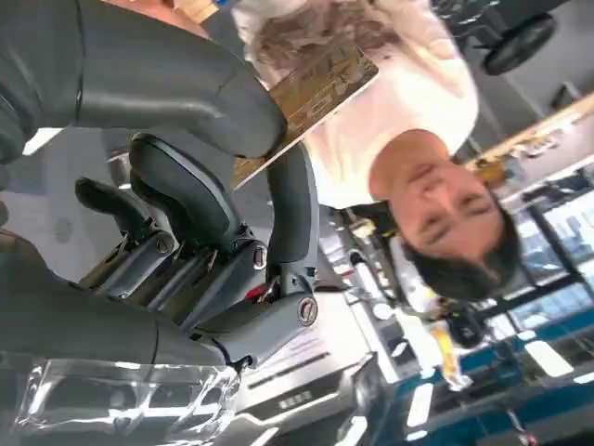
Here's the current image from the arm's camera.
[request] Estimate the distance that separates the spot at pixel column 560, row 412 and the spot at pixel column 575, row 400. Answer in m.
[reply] Around 0.16 m.
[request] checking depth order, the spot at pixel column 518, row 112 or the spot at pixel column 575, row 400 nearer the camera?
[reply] The spot at pixel column 518, row 112.
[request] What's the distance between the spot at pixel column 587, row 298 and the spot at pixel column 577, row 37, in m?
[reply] Around 3.01 m.
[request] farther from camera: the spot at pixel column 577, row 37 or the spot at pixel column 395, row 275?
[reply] The spot at pixel column 577, row 37.
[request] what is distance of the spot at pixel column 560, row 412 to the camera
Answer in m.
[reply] Around 3.32 m.
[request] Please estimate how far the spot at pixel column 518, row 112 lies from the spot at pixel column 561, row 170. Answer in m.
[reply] Around 0.44 m.
